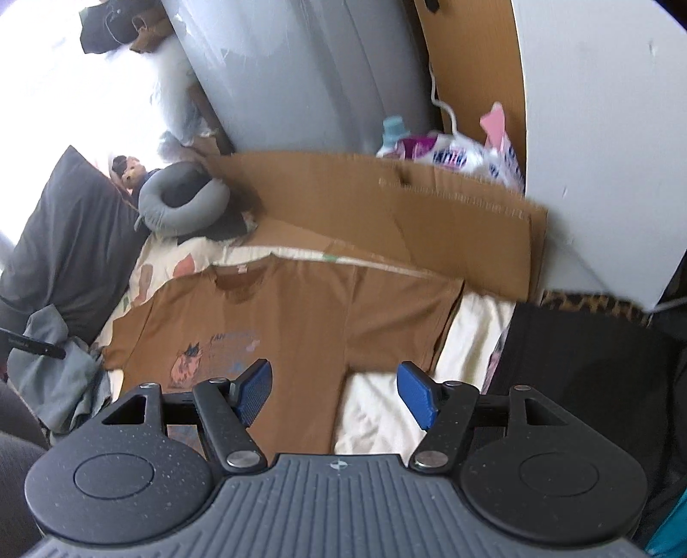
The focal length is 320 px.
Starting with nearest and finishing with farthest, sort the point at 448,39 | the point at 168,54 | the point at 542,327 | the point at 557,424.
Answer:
the point at 557,424, the point at 542,327, the point at 448,39, the point at 168,54

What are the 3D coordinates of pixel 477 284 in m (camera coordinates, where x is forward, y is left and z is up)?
(0.529, -0.246, -0.002)

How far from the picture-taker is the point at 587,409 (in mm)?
244

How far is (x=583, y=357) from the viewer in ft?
0.91

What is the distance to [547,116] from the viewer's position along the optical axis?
0.26 meters

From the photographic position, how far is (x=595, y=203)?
29.0cm

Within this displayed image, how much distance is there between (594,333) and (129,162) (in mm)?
1277

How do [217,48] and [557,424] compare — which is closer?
[557,424]

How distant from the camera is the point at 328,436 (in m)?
0.44

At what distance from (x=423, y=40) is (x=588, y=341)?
75.3cm

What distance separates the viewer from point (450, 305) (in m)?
0.51

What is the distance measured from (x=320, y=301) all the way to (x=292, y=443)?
0.28 m

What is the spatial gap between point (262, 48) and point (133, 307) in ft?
2.54

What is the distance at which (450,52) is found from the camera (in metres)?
0.52

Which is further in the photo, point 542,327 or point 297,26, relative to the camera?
point 297,26

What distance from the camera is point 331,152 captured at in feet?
2.11

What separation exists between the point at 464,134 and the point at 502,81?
0.18m

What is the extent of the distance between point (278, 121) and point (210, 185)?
13.72 inches

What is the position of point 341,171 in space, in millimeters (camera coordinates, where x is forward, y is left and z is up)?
(582, -5, 213)

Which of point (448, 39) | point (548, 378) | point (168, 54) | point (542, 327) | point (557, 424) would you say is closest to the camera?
point (557, 424)

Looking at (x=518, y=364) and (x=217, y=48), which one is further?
(x=217, y=48)

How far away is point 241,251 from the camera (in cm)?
82.9

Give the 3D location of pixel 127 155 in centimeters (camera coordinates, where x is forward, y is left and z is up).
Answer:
(85.6, 73.8, 44.5)
